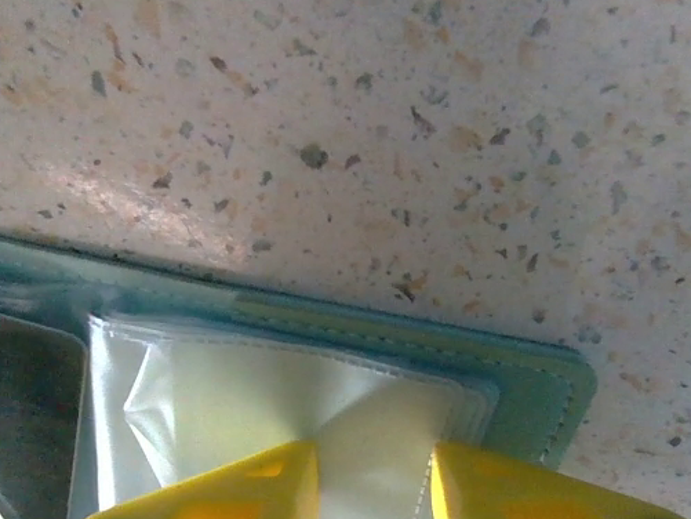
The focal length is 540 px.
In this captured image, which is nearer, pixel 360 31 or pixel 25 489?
pixel 360 31

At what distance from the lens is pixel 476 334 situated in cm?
8.4

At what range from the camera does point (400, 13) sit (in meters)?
0.066

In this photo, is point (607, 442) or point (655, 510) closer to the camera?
point (655, 510)

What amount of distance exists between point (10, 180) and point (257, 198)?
0.038 m

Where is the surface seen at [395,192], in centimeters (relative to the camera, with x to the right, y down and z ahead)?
(0.7, -0.9, 7.6)

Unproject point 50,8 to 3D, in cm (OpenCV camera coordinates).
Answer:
(-3.8, -3.3, 7.2)

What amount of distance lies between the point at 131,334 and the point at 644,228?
0.079m

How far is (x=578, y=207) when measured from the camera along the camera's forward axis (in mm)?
74

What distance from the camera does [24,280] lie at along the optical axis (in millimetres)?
88

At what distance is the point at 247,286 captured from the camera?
0.282 ft

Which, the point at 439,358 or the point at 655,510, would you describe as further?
the point at 439,358

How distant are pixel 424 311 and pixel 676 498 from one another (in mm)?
61

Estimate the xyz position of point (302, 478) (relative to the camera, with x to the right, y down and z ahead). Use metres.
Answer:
(-0.006, 0.031, 0.077)

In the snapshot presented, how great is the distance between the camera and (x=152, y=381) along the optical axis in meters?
0.090

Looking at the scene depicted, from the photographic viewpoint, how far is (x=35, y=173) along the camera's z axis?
0.082 m

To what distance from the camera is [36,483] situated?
100 mm

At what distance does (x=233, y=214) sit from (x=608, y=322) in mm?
59

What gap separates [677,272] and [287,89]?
0.201 feet

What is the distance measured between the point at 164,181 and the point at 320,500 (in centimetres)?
6.1

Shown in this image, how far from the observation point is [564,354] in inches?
3.27
